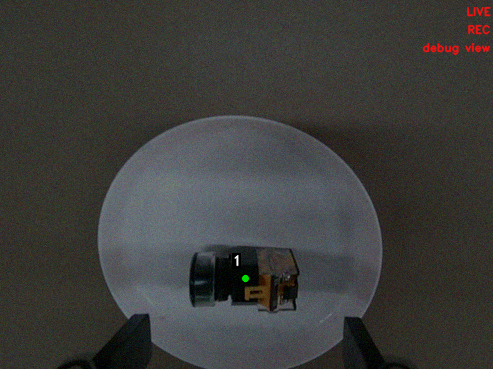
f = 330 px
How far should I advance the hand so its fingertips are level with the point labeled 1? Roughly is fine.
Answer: 0.04 metres.
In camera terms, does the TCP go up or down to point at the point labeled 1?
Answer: Up.
